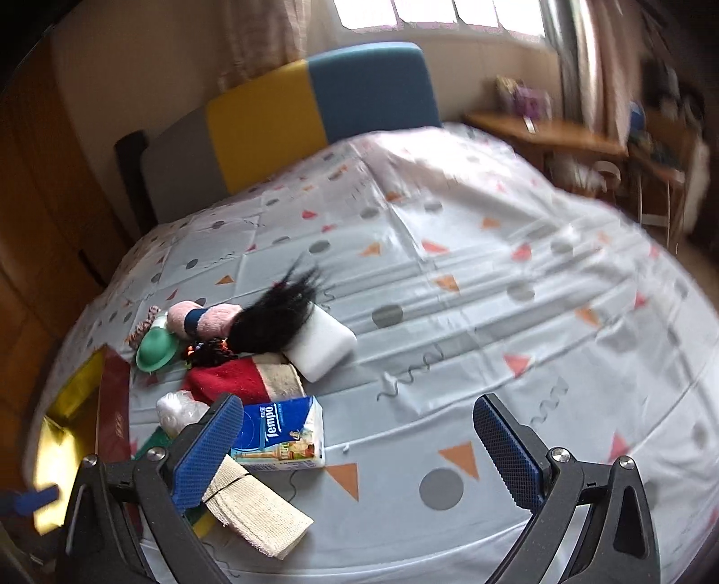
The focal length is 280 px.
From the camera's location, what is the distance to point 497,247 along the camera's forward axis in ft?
0.983

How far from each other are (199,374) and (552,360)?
323mm

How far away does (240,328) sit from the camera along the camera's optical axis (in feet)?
0.840

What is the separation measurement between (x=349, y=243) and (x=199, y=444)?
1.085 feet

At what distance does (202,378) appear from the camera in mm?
225

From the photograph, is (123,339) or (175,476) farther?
(123,339)

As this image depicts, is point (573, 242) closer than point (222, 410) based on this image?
No

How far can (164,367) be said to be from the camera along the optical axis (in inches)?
11.29

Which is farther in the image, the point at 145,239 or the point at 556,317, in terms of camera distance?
the point at 145,239

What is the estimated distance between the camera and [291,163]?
0.769 meters

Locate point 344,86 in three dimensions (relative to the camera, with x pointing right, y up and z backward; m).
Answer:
(-0.039, 0.693, -0.631)

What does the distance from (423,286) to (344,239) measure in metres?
0.149

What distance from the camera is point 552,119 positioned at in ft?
2.487

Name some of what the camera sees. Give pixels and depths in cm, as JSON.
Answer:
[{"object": "wooden desk", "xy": [548, 135], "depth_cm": 55.8}, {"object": "white foam block", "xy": [321, 344], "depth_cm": 24.1}, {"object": "black hairpiece", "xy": [274, 321], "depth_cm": 25.0}, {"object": "blue tissue pack", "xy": [283, 431], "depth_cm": 18.3}, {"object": "green hat", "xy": [155, 348], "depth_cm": 27.4}, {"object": "red cloth", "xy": [229, 380], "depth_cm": 22.1}]

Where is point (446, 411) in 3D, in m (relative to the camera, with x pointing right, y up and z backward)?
(0.068, -0.074, -0.194)

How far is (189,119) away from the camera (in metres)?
0.660

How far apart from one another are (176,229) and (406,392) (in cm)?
75.5

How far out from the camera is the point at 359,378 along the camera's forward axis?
0.232 metres
